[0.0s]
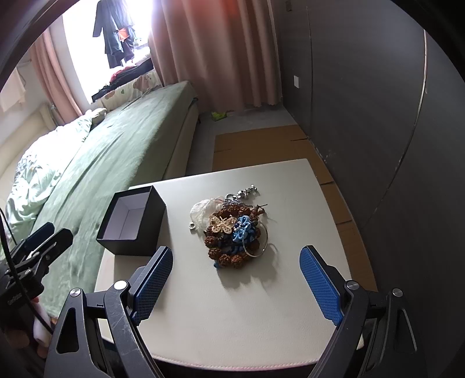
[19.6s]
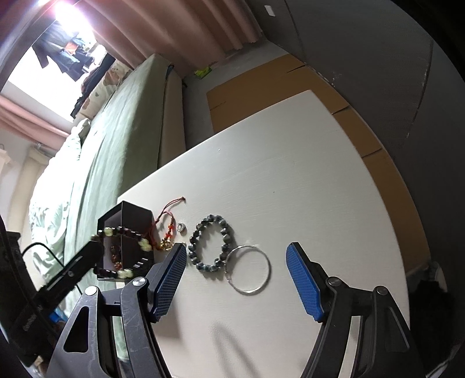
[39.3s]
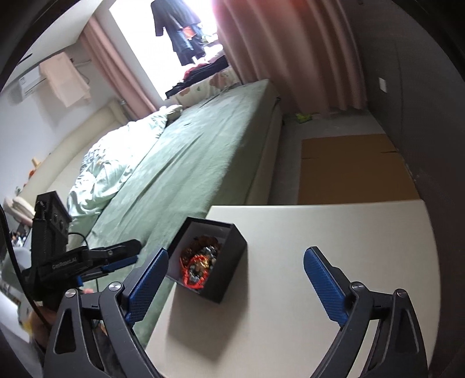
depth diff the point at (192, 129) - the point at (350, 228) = 73.0 centimeters
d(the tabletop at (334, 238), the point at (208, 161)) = 45.0 centimeters
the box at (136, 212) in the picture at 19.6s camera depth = 24.6 centimeters
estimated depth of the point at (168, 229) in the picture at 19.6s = 24.5 centimeters
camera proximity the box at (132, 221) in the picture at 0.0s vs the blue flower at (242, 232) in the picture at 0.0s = the blue flower
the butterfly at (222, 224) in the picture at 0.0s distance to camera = 27.5 centimeters
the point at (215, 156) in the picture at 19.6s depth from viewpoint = 24.5 centimeters
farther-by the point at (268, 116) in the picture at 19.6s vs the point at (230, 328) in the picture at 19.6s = 6.2 centimeters
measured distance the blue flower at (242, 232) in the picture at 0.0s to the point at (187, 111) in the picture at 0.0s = 115.7 centimeters
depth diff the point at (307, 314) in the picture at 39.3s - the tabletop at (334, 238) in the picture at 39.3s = -5.4 centimeters
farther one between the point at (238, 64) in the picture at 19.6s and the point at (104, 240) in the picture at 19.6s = the point at (238, 64) in the picture at 19.6s
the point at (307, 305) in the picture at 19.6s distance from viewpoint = 7.3 centimeters
